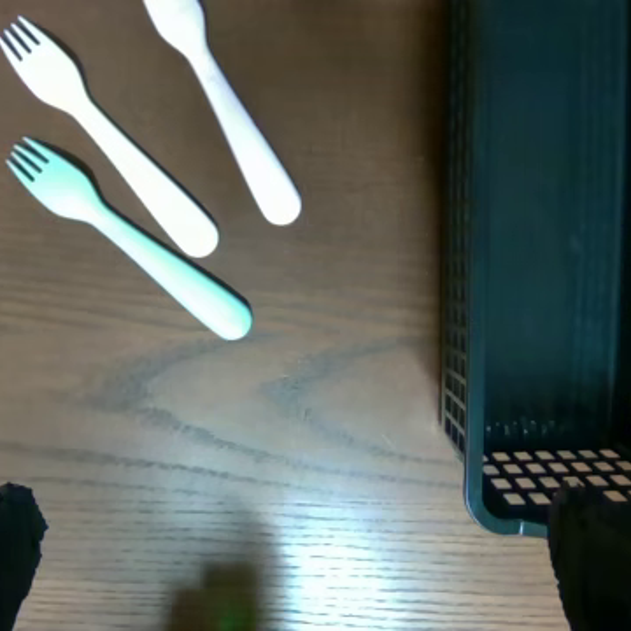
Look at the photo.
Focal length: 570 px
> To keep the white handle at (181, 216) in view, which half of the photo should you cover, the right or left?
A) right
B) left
A
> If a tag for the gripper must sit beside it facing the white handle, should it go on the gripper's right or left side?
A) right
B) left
B
